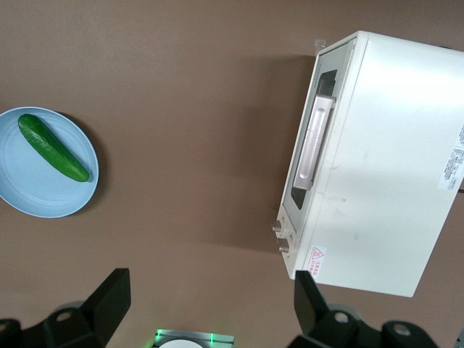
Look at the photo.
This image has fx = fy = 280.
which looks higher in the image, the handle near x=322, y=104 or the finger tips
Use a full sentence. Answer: The handle near x=322, y=104 is higher in the image.
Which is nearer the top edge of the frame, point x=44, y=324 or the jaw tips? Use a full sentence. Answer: The jaw tips are nearer the top of the frame than point x=44, y=324.
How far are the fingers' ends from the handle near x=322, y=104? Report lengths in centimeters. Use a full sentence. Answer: The separation between the fingertips and the handle near x=322, y=104 measures 29.2 cm.
